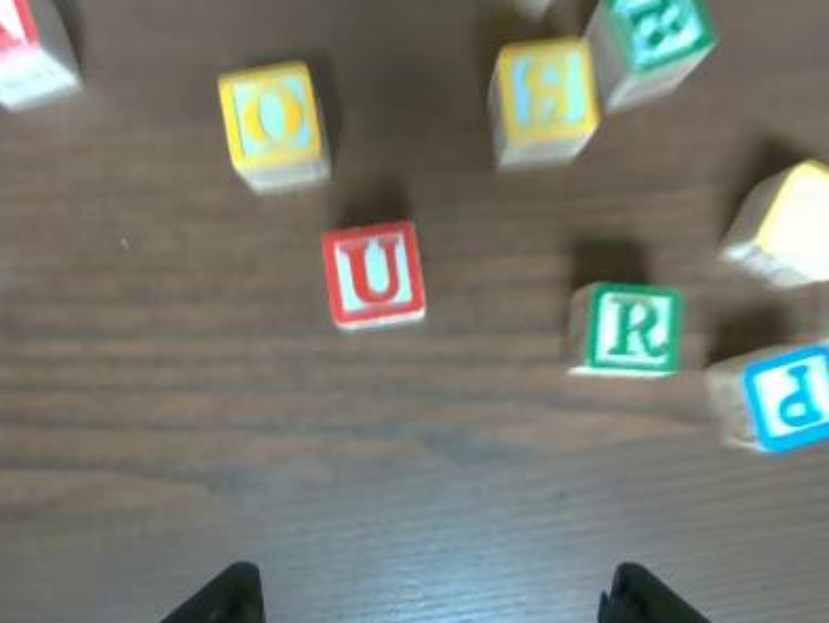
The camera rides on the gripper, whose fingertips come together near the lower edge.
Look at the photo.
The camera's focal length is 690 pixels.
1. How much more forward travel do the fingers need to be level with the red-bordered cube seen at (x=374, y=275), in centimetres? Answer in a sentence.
Ignoring sideways offset, the red-bordered cube seen at (x=374, y=275) is ahead of the fingertips along the gripper's axis by 13.8 cm.
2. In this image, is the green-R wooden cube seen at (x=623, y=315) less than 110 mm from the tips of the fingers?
no
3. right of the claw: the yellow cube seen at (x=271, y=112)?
no
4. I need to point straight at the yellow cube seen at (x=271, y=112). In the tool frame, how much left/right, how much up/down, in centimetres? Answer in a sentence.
The in-plane displacement from the gripper axis to the yellow cube seen at (x=271, y=112) amounts to 5.0 cm to the left and 4.7 cm up.
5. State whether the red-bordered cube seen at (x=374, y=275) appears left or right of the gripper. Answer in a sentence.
Relative to my fingers, the red-bordered cube seen at (x=374, y=275) is on my left.
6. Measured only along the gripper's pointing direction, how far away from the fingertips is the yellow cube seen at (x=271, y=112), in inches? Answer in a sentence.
The along-axis distance from the fingertips to the yellow cube seen at (x=271, y=112) works out to 6.3 in.
